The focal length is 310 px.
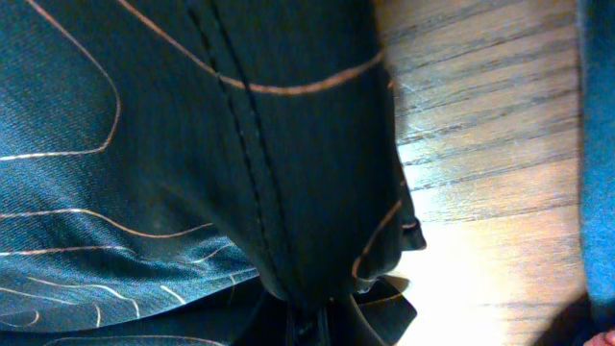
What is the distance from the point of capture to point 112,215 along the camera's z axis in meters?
0.078

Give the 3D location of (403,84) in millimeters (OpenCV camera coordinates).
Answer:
(18, -16, 55)

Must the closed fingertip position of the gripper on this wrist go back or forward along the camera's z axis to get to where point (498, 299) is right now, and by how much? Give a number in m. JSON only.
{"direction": "forward", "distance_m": 0.021}

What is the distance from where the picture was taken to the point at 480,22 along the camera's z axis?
0.048 metres

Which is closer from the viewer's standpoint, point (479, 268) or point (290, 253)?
point (290, 253)

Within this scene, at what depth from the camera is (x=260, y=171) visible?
6.6cm

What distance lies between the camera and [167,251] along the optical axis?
0.089 meters

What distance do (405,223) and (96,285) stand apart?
0.100 metres

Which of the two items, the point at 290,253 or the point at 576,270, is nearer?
the point at 290,253

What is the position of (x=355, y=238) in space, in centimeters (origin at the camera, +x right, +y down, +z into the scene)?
(1.3, 1.7, 7.8)

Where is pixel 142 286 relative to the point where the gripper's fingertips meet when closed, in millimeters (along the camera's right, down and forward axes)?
(-53, 3, 7)

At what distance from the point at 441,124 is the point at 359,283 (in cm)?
4.9

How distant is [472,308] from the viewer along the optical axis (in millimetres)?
122

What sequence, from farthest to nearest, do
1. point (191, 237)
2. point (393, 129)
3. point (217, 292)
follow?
point (217, 292) → point (191, 237) → point (393, 129)

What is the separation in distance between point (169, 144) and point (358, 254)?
0.053 m

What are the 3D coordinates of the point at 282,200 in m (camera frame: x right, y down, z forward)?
(-0.005, 0.006, 0.071)

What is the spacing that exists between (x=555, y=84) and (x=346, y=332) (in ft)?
0.211

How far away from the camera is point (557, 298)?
0.114 metres

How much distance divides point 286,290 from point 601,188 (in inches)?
3.00

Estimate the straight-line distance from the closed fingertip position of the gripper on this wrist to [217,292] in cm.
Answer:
3.2

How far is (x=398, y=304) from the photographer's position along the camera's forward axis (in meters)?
0.102

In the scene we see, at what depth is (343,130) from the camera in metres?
0.060

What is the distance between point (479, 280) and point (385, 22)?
9.5cm

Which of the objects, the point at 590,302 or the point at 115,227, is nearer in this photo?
the point at 115,227

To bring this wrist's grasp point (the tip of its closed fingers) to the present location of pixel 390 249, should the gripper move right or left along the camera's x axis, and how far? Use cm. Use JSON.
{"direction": "right", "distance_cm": 2.4}

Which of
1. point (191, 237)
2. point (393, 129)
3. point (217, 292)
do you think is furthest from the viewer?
point (217, 292)

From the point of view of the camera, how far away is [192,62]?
0.053m
